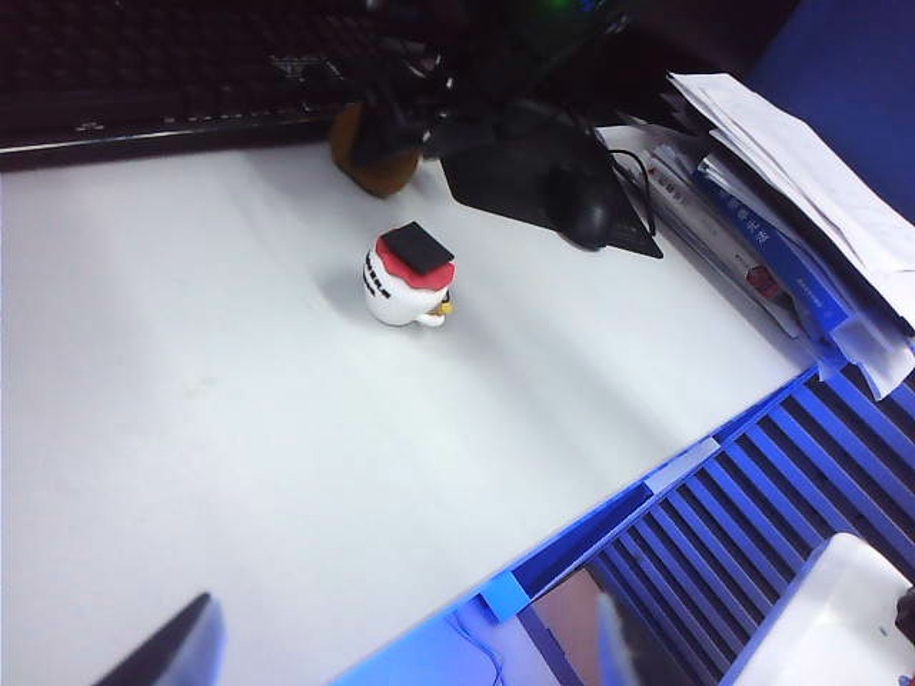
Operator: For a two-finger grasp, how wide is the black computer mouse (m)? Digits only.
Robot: 0.082
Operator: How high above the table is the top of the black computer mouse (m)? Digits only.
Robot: 0.038
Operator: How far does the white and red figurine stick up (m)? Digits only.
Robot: 0.054
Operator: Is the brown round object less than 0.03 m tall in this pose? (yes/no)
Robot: No
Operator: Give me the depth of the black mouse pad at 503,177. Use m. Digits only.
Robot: 0.635
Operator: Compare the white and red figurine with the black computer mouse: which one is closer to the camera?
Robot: white and red figurine
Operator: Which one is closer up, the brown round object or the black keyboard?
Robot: black keyboard
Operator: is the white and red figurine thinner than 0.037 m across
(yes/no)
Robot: No
